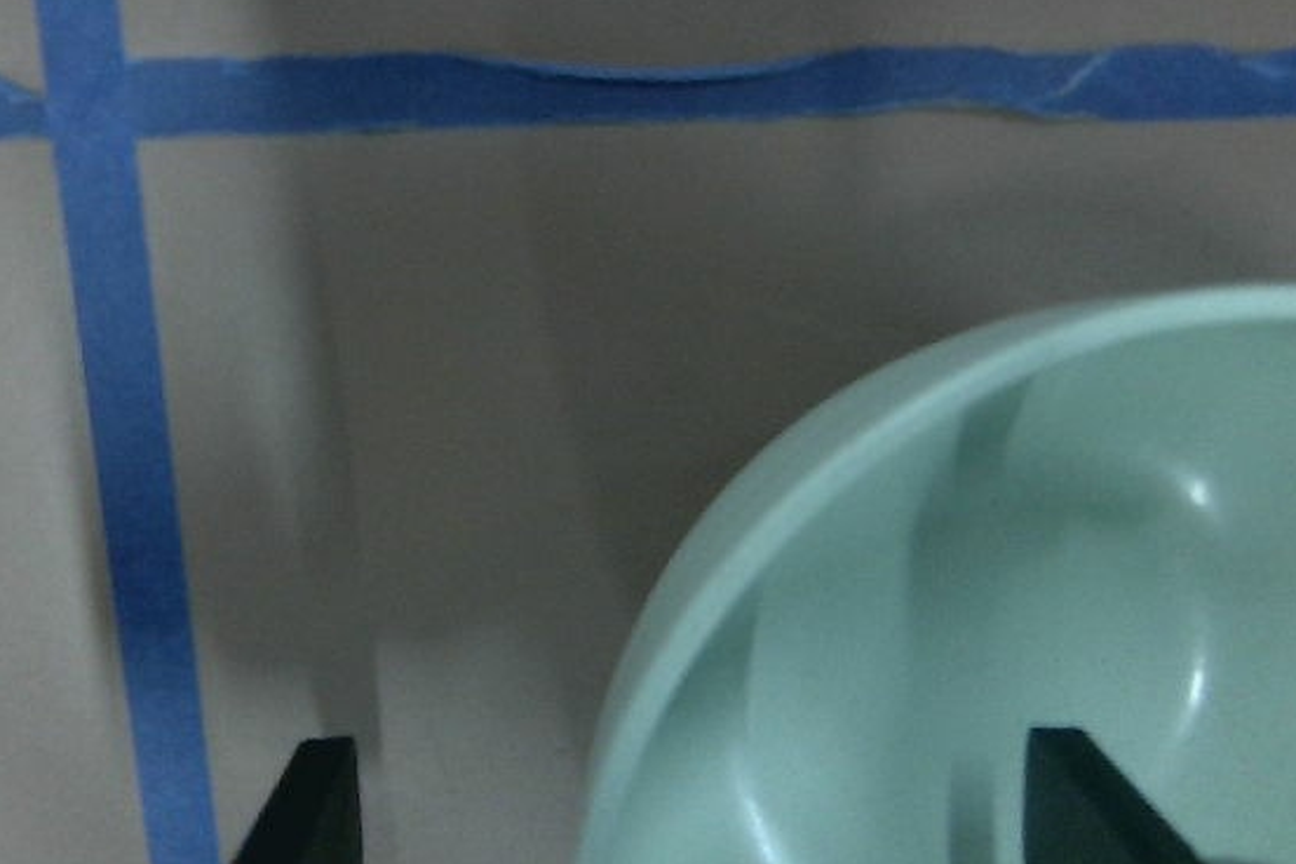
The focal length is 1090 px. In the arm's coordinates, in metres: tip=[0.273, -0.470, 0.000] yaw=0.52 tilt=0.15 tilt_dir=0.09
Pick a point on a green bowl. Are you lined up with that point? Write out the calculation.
Green bowl: pixel (1071, 515)
Going straight down, the gripper lands at: (684, 756)
Offset right in the picture ≈ 0.057 m
Offset up in the picture ≈ 0.034 m
Picture right, in the arm's axes = (cos(yaw), sin(yaw)) = (cos(0.52), sin(0.52)) = (0.868, 0.497)
Picture up, in the arm's axes = (-sin(yaw), cos(yaw)) = (-0.497, 0.868)
Move = offset right · picture right + offset up · picture up = 0.057 · (0.868, 0.497) + 0.034 · (-0.497, 0.868) = (0.033, 0.058) m
Goal = tip + move = (0.273, -0.470) + (0.033, 0.058) = (0.306, -0.412) m
Distance to move = √(0.033² + 0.058²) = 0.067 m
Lined up (within 0.02 m)? 0.067 ≥ 0.02, so no
